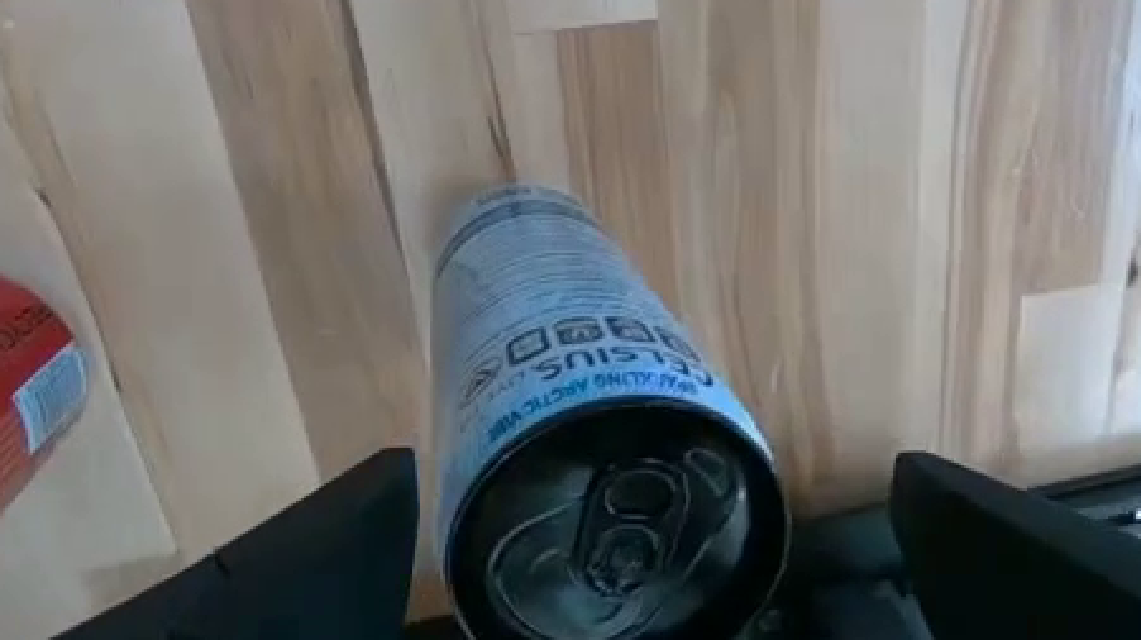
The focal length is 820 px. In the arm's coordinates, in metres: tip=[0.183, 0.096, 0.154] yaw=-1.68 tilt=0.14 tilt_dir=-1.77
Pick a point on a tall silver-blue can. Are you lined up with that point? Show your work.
Tall silver-blue can: pixel (583, 433)
Going straight down, the gripper lands at: (659, 433)
Offset right in the picture ≈ -0.011 m
Offset up in the picture ≈ 0.001 m
Picture right, in the arm's axes = (cos(yaw), sin(yaw)) = (cos(-1.68), sin(-1.68)) = (-0.109, -0.994)
Picture up, in the arm's axes = (-sin(yaw), cos(yaw)) = (0.994, -0.109)
Move = offset right × picture right + offset up × picture up = -0.011 × (-0.109, -0.994) + 0.001 × (0.994, -0.109) = (0.002, 0.011) m
Target = tip + move = (0.183, 0.096) + (0.002, 0.011) = (0.185, 0.107) m
Distance to move = √(0.002² + 0.011²) = 0.011 m
Lined up (within 0.02 m)? 0.011 < 0.02, so yes
